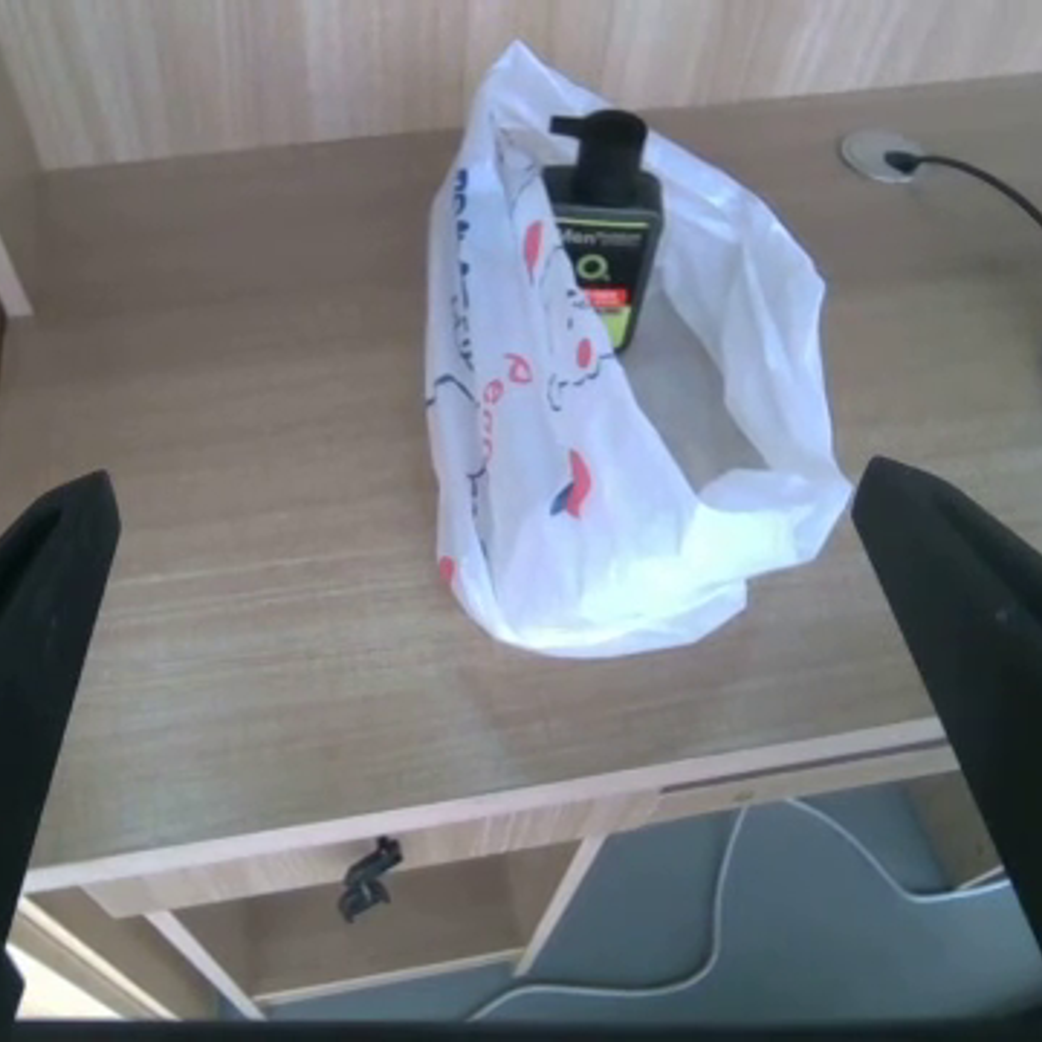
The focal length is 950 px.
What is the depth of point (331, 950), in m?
0.87
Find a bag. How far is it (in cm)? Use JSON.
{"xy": [626, 406], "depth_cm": 33.6}
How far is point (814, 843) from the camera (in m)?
1.05
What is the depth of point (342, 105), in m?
0.62
